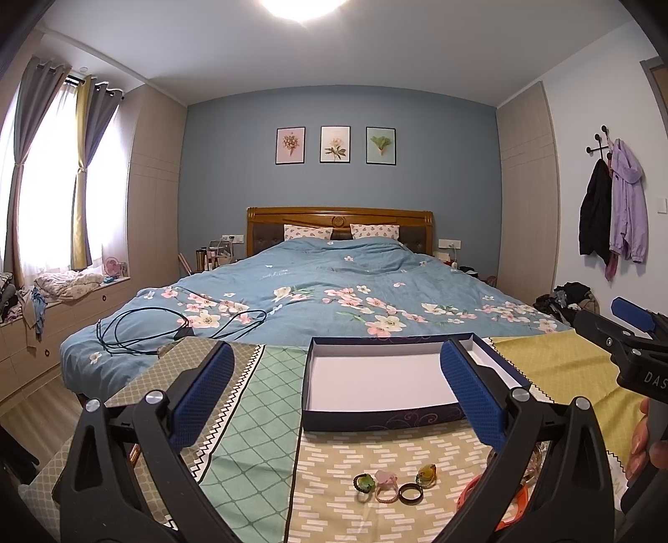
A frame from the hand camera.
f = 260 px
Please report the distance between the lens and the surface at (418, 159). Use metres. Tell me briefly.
The surface at (418, 159) is at a depth of 2.34 metres.
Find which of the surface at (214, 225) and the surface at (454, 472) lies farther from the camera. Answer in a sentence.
When the surface at (214, 225) and the surface at (454, 472) are compared by camera distance, the farther is the surface at (214, 225).
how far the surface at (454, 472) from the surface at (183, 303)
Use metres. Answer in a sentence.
The distance separating the surface at (454, 472) and the surface at (183, 303) is roughly 1.02 metres.
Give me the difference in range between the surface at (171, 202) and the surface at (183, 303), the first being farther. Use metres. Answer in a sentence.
The depth gap between the surface at (183, 303) and the farther surface at (171, 202) is 1.48 metres.
